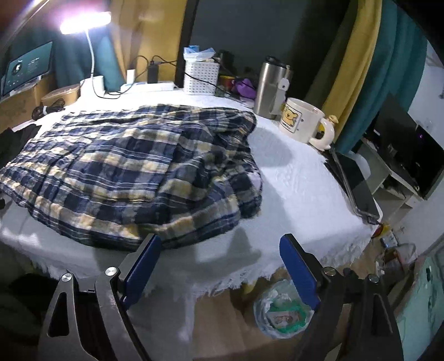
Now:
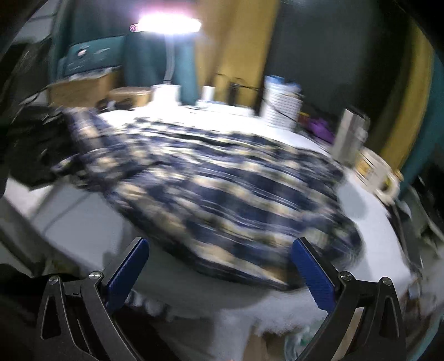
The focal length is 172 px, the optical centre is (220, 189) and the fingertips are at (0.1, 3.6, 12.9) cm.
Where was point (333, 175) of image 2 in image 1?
[235, 124]
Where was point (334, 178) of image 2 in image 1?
[241, 128]
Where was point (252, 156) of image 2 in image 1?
[147, 123]
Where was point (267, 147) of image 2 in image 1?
[170, 112]
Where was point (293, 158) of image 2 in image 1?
[194, 118]
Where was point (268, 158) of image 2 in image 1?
[162, 122]
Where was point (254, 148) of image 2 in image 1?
[157, 117]
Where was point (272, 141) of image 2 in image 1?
[179, 106]
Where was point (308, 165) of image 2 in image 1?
[208, 121]
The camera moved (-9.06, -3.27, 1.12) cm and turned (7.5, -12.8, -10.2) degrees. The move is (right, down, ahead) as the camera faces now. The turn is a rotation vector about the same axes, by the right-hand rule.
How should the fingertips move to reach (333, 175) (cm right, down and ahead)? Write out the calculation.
In image 1: (235, 124)
Lens distortion: too large to triangulate
Depth ≈ 23.9 cm
Right of the camera ≈ 18.5 cm
Down from the camera ≈ -2.3 cm
From the fingertips = (right, down, depth) − fingertips = (18.5, -2.3, 23.9) − (0.1, 3.6, 12.9) = (18.4, -5.9, 11.0) cm
Between the fingers? no
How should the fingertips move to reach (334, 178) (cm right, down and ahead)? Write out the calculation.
In image 1: (241, 128)
Lens distortion: too large to triangulate
Depth ≈ 23.6 cm
Right of the camera ≈ 18.5 cm
Down from the camera ≈ -1.8 cm
From the fingertips = (right, down, depth) − fingertips = (18.5, -1.8, 23.6) − (0.1, 3.6, 12.9) = (18.4, -5.4, 10.7) cm
Between the fingers? no
